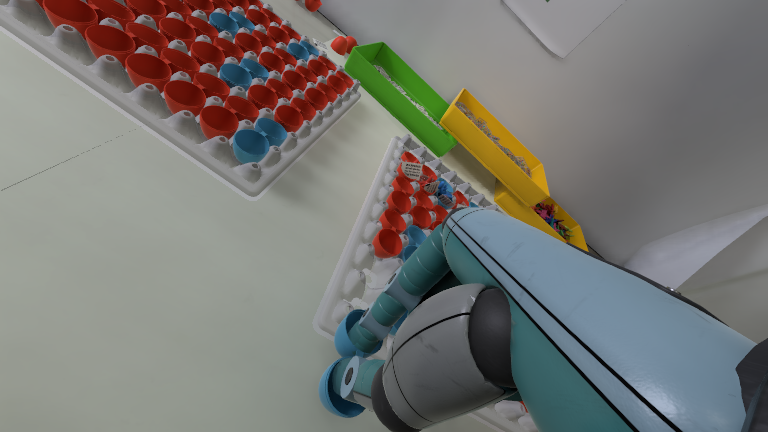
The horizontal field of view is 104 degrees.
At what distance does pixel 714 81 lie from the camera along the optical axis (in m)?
0.553

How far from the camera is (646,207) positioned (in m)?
0.727

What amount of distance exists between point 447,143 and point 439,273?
421 millimetres

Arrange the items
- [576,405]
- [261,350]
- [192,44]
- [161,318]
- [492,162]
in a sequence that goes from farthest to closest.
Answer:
[492,162] → [192,44] → [261,350] → [161,318] → [576,405]

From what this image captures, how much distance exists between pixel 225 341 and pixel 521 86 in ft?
2.229

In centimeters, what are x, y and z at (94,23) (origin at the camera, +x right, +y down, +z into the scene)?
(-23.4, -15.6, 24.4)

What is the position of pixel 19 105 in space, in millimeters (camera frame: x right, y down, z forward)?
(-244, -74, 202)

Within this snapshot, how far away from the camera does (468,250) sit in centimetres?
10.9

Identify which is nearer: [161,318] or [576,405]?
[576,405]

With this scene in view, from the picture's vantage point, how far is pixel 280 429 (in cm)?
18.6

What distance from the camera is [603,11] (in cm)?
52.9

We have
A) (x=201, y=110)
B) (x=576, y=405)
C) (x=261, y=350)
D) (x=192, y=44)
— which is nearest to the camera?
(x=576, y=405)

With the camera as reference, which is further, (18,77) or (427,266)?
(18,77)

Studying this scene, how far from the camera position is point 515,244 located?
9.3 centimetres

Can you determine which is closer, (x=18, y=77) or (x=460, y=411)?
(x=460, y=411)

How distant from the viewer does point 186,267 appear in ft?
0.677

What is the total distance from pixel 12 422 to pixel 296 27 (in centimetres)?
57.4

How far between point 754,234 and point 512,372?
41.39 inches

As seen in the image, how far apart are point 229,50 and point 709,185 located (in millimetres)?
958

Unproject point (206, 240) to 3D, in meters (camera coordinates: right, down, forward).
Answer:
(-0.132, 0.018, 0.225)

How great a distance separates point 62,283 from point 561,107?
2.529ft

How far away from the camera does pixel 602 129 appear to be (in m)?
0.644

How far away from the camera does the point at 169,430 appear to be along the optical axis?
15.8 cm
